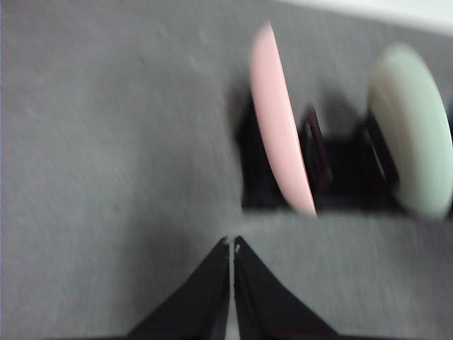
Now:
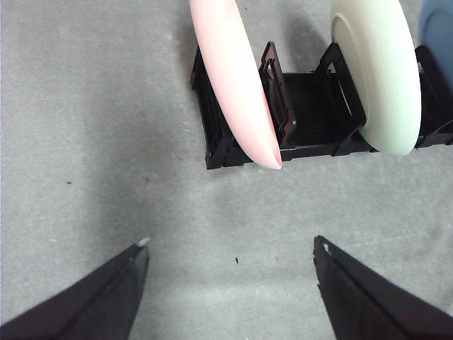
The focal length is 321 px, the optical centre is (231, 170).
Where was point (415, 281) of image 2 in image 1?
out of view
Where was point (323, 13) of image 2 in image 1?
[356, 90]
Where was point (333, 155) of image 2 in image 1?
[364, 213]
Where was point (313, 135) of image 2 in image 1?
[345, 192]
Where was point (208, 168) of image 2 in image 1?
[243, 210]
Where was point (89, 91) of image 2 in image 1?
[146, 134]
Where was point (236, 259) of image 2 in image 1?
hidden
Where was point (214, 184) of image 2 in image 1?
[247, 226]
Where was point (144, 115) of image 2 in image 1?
[190, 157]
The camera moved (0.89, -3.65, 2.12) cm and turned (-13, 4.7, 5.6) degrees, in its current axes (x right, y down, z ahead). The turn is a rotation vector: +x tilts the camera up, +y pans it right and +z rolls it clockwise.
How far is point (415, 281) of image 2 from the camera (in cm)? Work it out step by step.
In image 1: out of view, so can't triangulate
Estimated depth ≈ 36.8 cm
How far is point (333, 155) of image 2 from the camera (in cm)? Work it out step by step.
In image 1: (364, 213)
Lens distortion: small
Without the rotation = (364, 213) rotated by (13, -4.7, -5.6) degrees = (334, 128)
Parallax in y = 128 - 155 = -27 px
Pixels from centre = 128 - 170 = -42 px
Depth = (focal length * move down - pixels from centre * move ahead) / parallax = (321 * (-3.65) - (-42) * 2.12) / (-27) = (-1171.65 - (-89.04)) / (-27) = -1082.61 / (-27) = 40.1 cm
